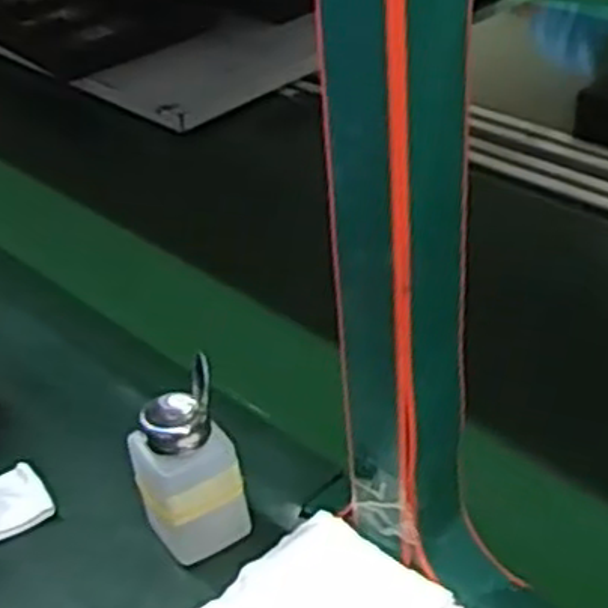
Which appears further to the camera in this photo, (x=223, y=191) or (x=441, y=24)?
(x=223, y=191)

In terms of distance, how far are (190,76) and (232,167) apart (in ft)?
0.441

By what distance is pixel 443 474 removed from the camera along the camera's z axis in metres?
0.523

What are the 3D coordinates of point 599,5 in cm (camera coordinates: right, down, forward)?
(55.4, -55.5, 191.6)

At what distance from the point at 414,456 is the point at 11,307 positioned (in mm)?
527

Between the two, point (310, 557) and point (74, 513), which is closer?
point (310, 557)

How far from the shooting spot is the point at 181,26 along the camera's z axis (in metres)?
1.358

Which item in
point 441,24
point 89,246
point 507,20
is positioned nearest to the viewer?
point 441,24

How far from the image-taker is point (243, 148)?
124.1 cm

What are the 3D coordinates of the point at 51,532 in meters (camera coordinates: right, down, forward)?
(-0.165, 0.148, 0.618)

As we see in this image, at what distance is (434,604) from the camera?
1.696 feet

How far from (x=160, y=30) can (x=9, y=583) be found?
3.060 feet

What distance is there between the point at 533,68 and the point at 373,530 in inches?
64.39

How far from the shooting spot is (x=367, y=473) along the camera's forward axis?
0.528 metres

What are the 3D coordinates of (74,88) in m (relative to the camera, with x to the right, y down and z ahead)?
(-0.280, -0.260, 1.213)

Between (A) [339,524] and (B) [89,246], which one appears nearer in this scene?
(A) [339,524]

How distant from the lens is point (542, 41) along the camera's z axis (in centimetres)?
198.1

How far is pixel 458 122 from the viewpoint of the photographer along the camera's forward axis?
414mm

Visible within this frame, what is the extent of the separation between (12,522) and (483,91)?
1578mm

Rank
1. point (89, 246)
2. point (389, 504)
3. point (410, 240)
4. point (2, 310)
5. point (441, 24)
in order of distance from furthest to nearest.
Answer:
1. point (89, 246)
2. point (2, 310)
3. point (389, 504)
4. point (410, 240)
5. point (441, 24)

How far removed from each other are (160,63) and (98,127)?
0.513 feet

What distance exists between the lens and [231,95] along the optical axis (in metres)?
1.238

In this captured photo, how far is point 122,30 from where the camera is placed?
134.0 centimetres
